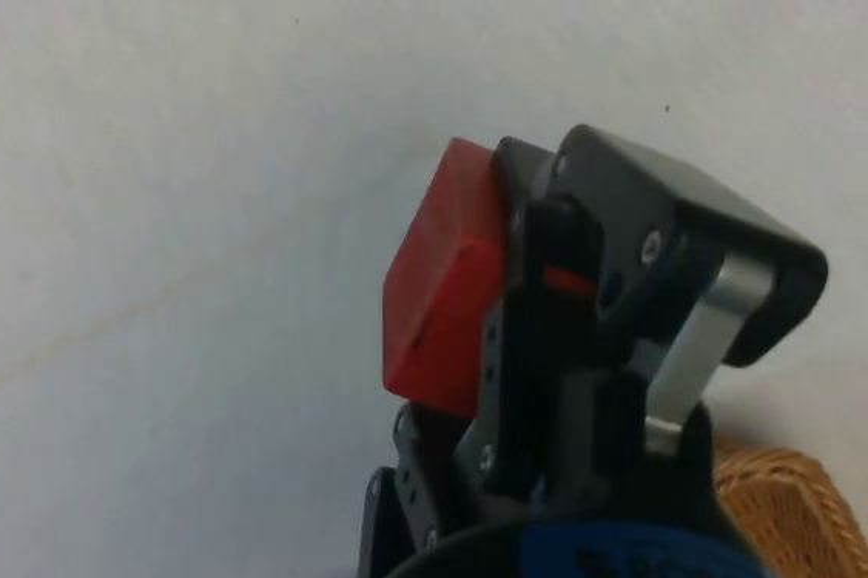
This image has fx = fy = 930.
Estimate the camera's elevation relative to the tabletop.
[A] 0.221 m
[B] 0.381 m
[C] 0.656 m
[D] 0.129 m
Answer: [B] 0.381 m
